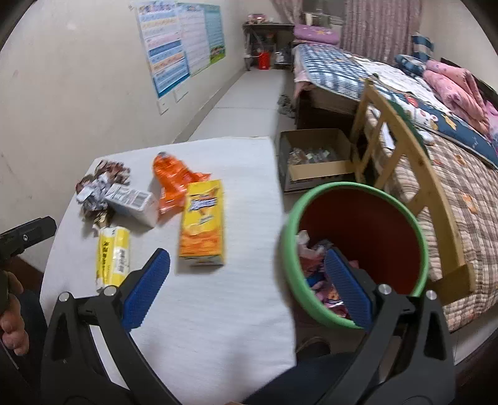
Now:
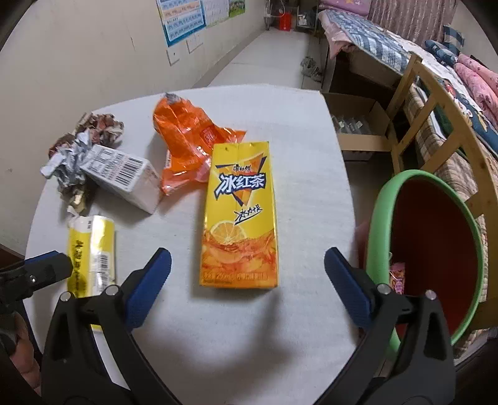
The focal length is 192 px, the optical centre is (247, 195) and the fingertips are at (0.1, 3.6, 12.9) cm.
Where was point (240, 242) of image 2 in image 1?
[201, 233]
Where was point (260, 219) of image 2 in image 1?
[212, 221]
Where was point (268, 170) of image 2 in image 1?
[220, 196]
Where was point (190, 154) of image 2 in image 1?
[176, 189]
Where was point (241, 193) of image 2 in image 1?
[203, 209]
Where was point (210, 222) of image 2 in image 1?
[185, 225]
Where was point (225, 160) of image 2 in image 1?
[195, 192]
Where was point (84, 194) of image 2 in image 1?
[106, 215]
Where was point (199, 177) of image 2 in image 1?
[182, 204]
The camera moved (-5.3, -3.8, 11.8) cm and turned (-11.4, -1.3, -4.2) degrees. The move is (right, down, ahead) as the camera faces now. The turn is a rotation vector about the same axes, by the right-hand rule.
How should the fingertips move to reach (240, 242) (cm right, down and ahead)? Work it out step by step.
Match in image 1: (201, 233)
Lens distortion: small
With the camera's turn undone = (201, 233) rotated by (11.4, 1.3, 4.2) degrees = (205, 191)
Shift in y = 191 − 242 = -51 px
Pixels from centre = 191 − 195 = -4 px
Depth = (focal length × move down − pixels from centre × move ahead) ÷ shift = (192 × (-3.8) − (-4) × 11.8) ÷ (-51) = (-729.6 − (-47.2)) ÷ (-51) = -682.4 ÷ (-51) = 13.4 cm
Right of the camera = (x − centre x) × depth ÷ focal length = (240 − 247) × 13.4 ÷ 192 = -0.5 cm
Down from the camera = (y − centre y) × depth ÷ focal length = (242 − 195) × 13.4 ÷ 192 = 3.3 cm
Offset = (right, down, depth) − fingertips = (-0.5, 3.3, 13.4) − (0.1, 3.6, 12.9) = (-0.6, -0.3, 0.5) cm
Between the fingers? maybe
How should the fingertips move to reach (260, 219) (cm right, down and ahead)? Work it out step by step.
Match in image 1: (212, 221)
Lens distortion: small
With the camera's turn undone = (212, 221) rotated by (11.4, 1.3, 4.2) degrees = (216, 180)
Shift in x = 216 − 260 = -44 px
Pixels from centre = 216 − 247 = -31 px
Depth = (focal length × move right − pixels from centre × move ahead) ÷ shift = (192 × (-5.3) − (-31) × 11.8) ÷ (-44) = (-1017.6 − (-365.8)) ÷ (-44) = -651.8 ÷ (-44) = 14.8 cm
Right of the camera = (x − centre x) × depth ÷ focal length = (260 − 247) × 14.8 ÷ 192 = 1.0 cm
Down from the camera = (y − centre y) × depth ÷ focal length = (219 − 195) × 14.8 ÷ 192 = 1.9 cm
Offset = (right, down, depth) − fingertips = (1.0, 1.9, 14.8) − (0.1, 3.6, 12.9) = (0.9, -1.7, 1.9) cm
Between the fingers? no
